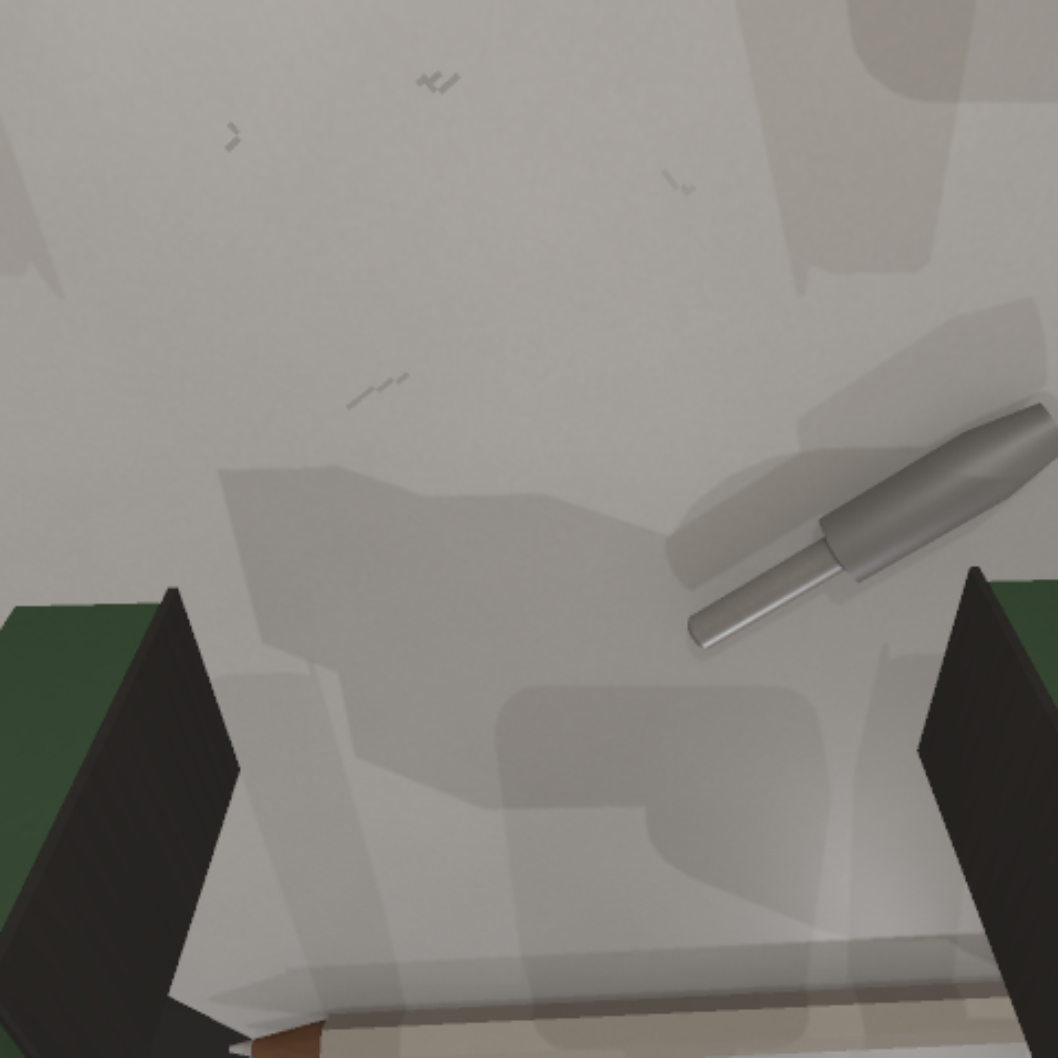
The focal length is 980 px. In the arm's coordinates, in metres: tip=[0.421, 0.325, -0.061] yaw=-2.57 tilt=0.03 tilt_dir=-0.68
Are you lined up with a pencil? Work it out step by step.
Pencil: at (666, 1026)
Going straight down, the gripper lands at: (576, 527)
Error right in the picture ≈ 0.012 m
Error up in the picture ≈ -0.089 m
Picture right, in the arm's axes = (cos(yaw), sin(yaw)) = (cos(-2.57), sin(-2.57)) = (-0.841, -0.541)
Picture up, in the arm's axes = (-sin(yaw), cos(yaw)) = (0.541, -0.841)
Move = error right * picture right + error up * picture up = 0.012 * (-0.841, -0.541) + (-0.089) * (0.541, -0.841) = (-0.058, 0.068) m
Goal = tip + move = (0.421, 0.325) + (-0.058, 0.068) = (0.363, 0.393) m
Distance to move = sqrt((-0.058)^2 + 0.068^2) = 0.089 m
Lined up (within 0.02 m)? 0.089 >= 0.02, so no
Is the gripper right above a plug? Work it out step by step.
Plug: at (898, 516)
Going straight down, the gripper lands at: (576, 527)
Error right in the picture ≈ 0.031 m
Error up in the picture ≈ 0.005 m
Picture right, in the arm's axes = (cos(yaw), sin(yaw)) = (cos(-2.57), sin(-2.57)) = (-0.841, -0.541)
Picture up, in the arm's axes = (-sin(yaw), cos(yaw)) = (0.541, -0.841)
Move = error right * picture right + error up * picture up = 0.031 * (-0.841, -0.541) + 0.005 * (0.541, -0.841) = (-0.023, -0.021) m
Goal = tip + move = (0.421, 0.325) + (-0.023, -0.021) = (0.398, 0.304) m
Distance to move = sqrt((-0.023)^2 + (-0.021)^2) = 0.031 m
Lined up (within 0.02 m)? 0.031 >= 0.02, so no
